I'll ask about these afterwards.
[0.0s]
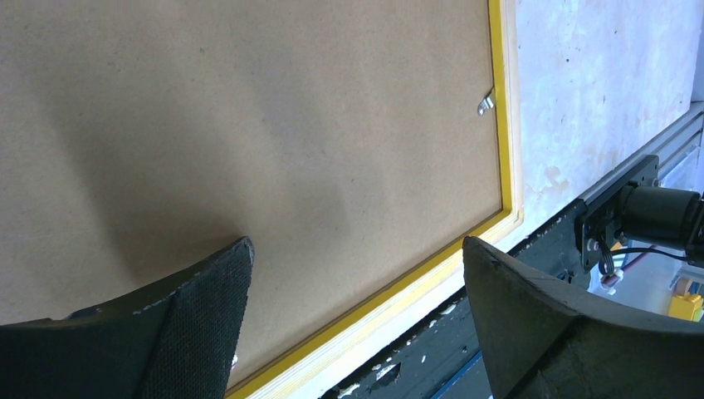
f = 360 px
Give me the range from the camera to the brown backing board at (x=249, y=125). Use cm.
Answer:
15 centimeters
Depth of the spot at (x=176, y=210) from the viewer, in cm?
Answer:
14 centimeters
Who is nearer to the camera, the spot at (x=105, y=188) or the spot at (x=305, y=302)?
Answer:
the spot at (x=105, y=188)
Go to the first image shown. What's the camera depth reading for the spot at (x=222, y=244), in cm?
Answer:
15 centimeters
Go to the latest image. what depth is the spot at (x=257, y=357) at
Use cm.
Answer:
18 centimeters
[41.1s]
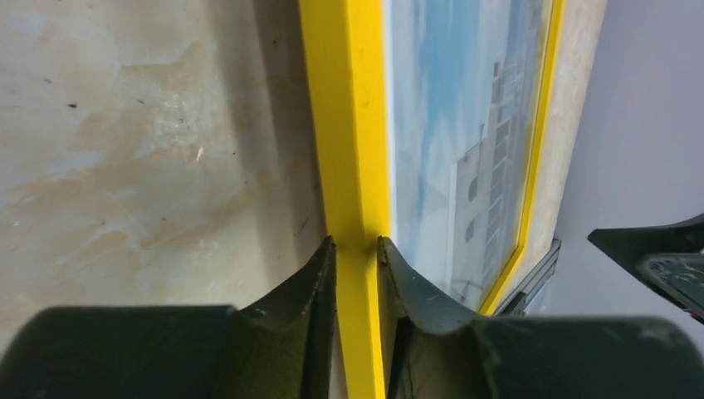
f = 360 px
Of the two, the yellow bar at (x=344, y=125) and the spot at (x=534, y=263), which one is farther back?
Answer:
the spot at (x=534, y=263)
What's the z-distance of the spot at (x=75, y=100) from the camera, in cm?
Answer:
10 centimeters
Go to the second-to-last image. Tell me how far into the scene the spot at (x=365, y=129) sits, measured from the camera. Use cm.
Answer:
19 centimeters
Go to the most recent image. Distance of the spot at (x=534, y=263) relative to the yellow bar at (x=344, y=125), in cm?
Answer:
59 centimeters
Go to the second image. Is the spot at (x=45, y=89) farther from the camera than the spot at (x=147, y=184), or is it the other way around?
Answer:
the spot at (x=147, y=184)
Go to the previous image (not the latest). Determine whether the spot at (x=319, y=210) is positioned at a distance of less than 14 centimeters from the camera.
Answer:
no
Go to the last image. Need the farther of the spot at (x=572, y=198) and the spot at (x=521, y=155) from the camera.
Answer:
the spot at (x=572, y=198)
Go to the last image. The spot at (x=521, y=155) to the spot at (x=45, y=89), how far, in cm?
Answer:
40 centimeters
